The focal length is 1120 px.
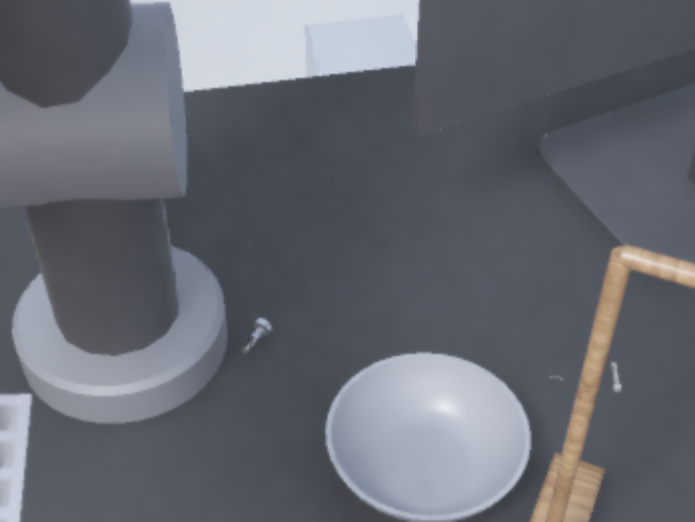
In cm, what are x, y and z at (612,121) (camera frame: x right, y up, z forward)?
(20.5, 10.8, 87.0)

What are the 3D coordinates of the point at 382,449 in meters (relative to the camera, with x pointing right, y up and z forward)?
(0.021, -0.112, 0.661)

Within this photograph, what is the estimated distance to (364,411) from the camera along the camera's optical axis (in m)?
0.666

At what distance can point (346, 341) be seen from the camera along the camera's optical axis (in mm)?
726

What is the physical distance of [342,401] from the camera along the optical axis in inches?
25.68

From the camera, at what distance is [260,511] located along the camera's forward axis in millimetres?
636

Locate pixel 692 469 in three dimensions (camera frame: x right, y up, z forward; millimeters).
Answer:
(204, -123, 656)

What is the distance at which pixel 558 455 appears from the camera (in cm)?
64.8

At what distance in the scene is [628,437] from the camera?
26.45 inches

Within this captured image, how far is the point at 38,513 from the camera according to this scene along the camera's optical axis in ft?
2.085

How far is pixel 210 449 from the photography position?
666 millimetres

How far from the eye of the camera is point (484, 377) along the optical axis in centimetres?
66.4
